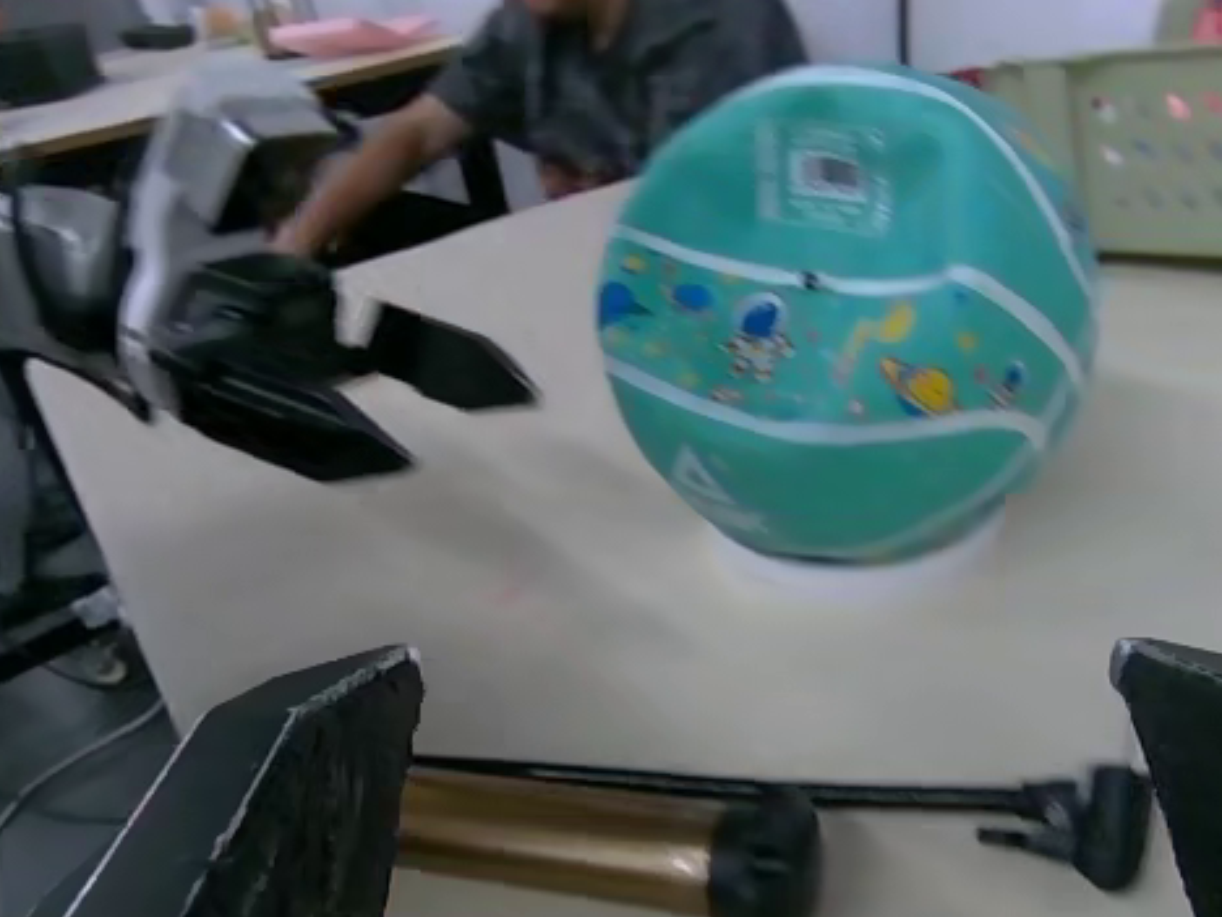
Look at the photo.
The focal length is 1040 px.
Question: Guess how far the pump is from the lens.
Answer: 10.6 in.

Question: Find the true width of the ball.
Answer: 6.1 in.

